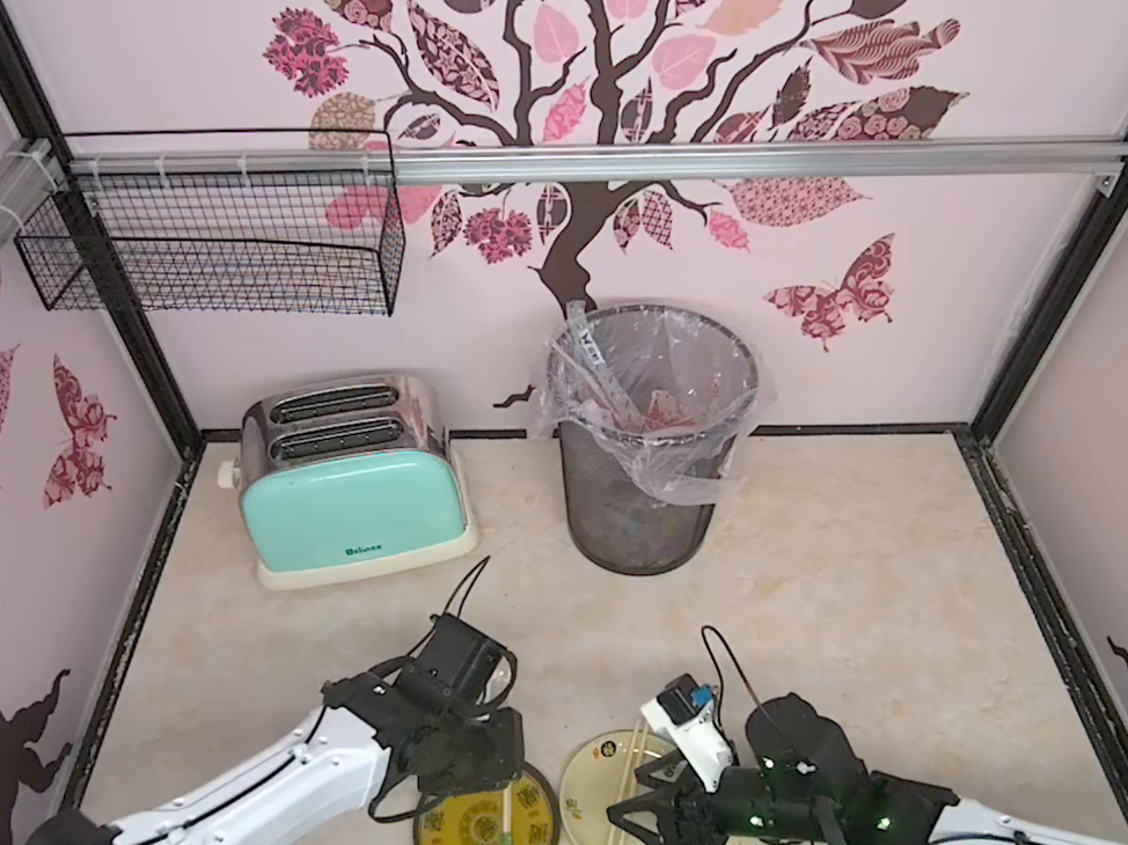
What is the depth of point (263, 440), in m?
1.00
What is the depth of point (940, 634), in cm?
103.0
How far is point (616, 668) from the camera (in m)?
1.00
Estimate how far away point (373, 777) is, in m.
0.57
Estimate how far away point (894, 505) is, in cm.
116.0
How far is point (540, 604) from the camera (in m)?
1.06
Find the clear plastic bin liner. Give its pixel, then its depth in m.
(675, 390), 1.059 m
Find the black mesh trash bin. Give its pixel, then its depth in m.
(651, 404), 1.096 m
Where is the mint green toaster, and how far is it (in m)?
(348, 478), 0.942 m
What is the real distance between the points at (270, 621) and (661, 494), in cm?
50.5
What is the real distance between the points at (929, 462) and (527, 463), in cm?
58.1
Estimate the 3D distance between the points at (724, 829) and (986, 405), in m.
0.84
